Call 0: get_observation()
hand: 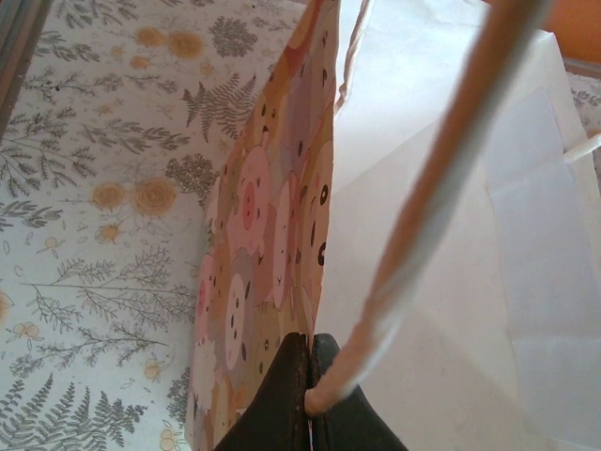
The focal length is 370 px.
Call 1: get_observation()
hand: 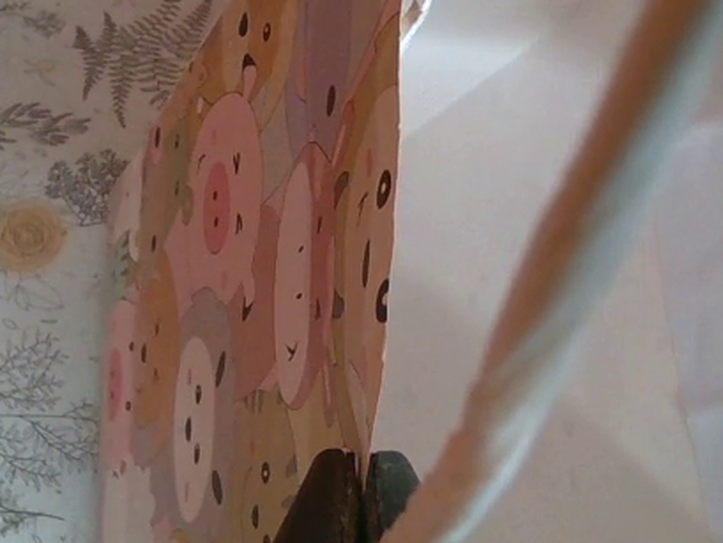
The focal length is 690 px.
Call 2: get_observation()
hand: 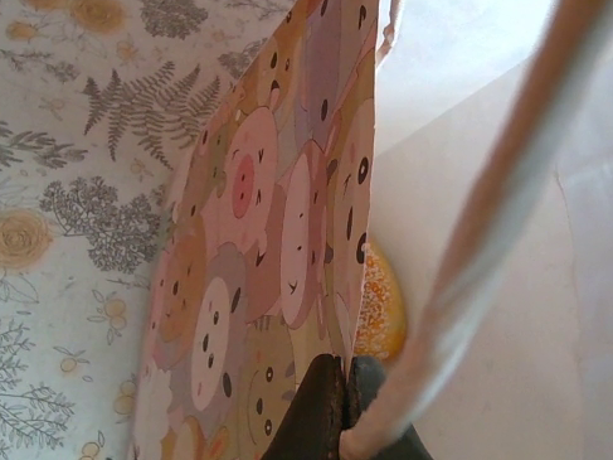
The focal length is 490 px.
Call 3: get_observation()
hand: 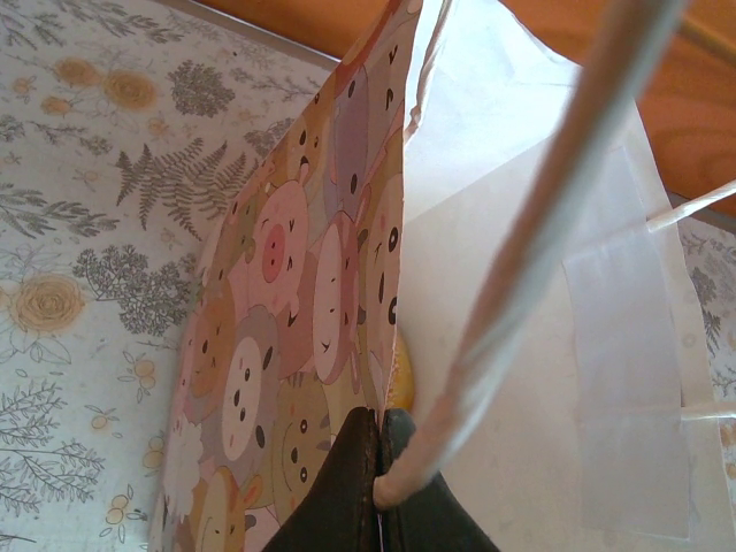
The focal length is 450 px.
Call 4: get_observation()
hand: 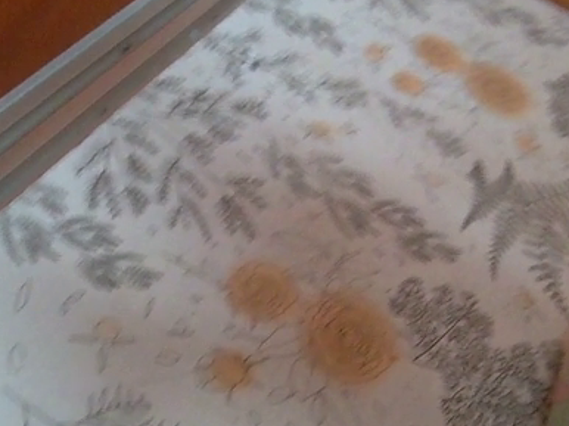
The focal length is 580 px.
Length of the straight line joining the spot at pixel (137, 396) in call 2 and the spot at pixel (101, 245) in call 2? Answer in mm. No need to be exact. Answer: 104 mm
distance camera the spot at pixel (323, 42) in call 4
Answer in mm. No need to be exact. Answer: 336 mm
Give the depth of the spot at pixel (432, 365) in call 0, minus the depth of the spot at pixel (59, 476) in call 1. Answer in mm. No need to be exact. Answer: -102 mm
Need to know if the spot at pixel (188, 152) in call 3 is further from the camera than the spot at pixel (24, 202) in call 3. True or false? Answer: true
